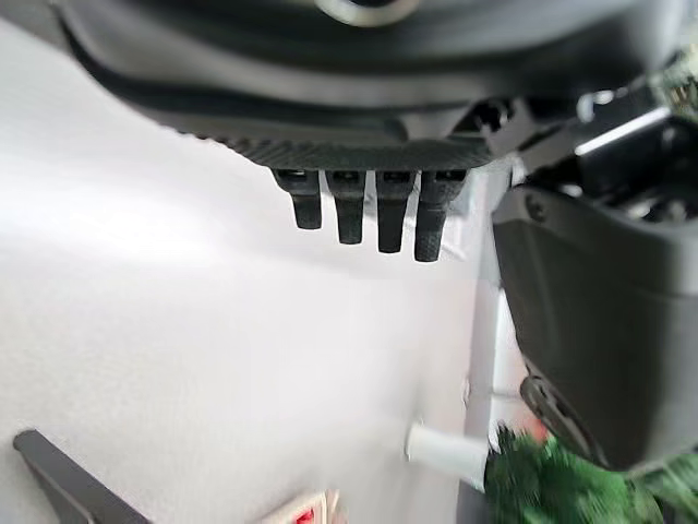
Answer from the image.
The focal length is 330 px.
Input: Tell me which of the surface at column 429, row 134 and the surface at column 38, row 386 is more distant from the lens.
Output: surface at column 38, row 386
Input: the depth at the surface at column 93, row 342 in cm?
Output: 59.3
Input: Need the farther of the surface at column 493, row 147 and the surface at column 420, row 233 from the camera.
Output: surface at column 420, row 233
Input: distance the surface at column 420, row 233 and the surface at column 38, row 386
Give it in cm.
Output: 69.2
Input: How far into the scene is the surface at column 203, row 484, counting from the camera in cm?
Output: 80.6
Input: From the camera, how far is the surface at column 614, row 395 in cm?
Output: 6.8
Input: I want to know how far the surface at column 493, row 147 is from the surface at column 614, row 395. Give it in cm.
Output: 5.6
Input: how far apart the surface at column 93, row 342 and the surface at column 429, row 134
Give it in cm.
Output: 74.4
